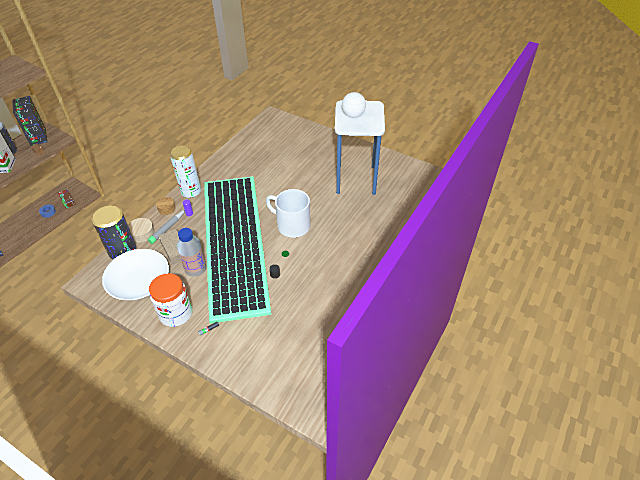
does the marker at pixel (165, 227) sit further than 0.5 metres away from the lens Yes.
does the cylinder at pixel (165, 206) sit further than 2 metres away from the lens No.
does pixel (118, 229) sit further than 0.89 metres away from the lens Yes.
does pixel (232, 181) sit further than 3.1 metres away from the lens No.
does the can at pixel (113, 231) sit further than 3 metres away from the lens No.
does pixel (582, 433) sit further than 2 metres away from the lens No.
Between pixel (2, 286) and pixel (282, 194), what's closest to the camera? pixel (282, 194)
